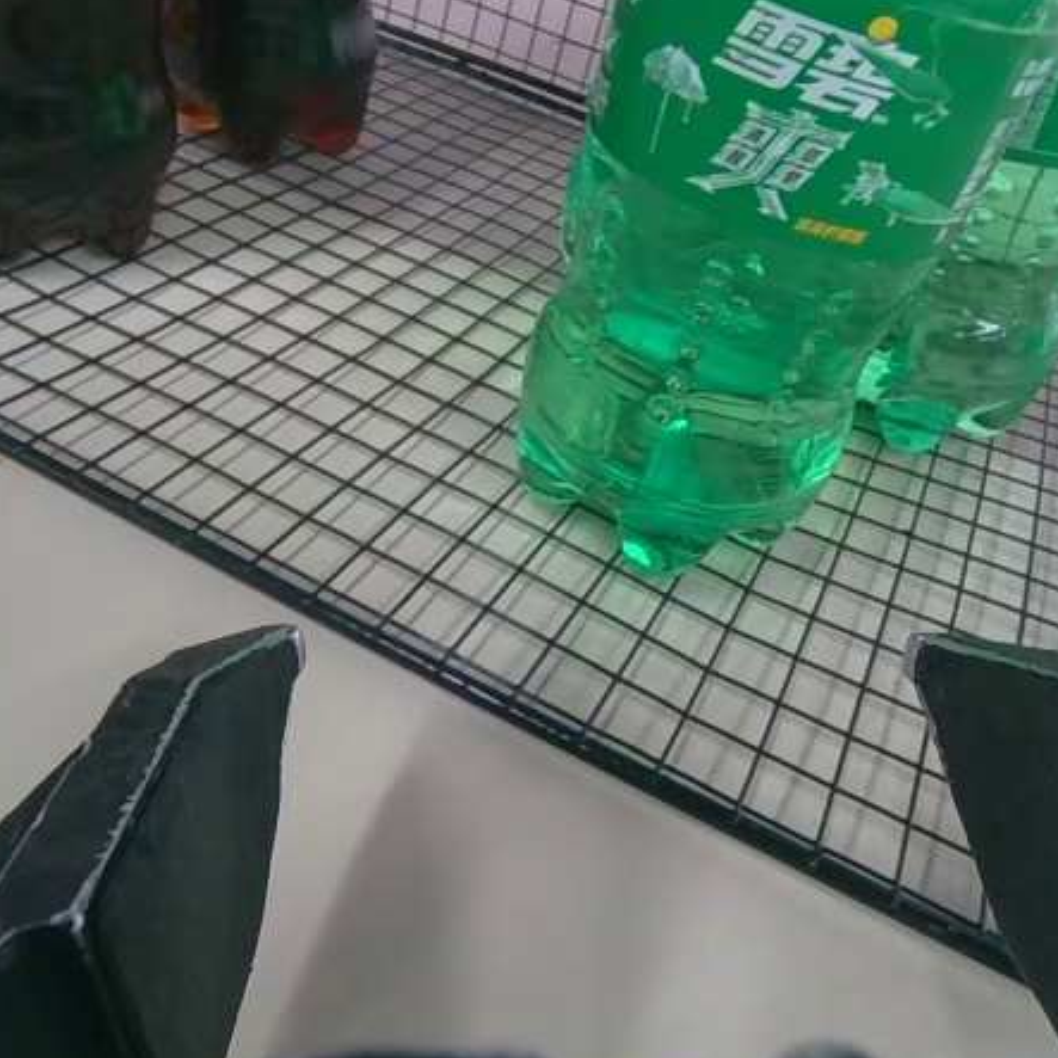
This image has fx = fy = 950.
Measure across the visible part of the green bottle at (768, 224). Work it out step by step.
Real span: about 5.9 cm
Opposite edges: (587, 124), (907, 300)
Span in the image = sqrt((907 - 587)^2 + (300 - 124)^2) = 365 px
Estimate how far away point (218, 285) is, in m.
0.232
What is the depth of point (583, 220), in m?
0.157
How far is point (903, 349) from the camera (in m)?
0.227
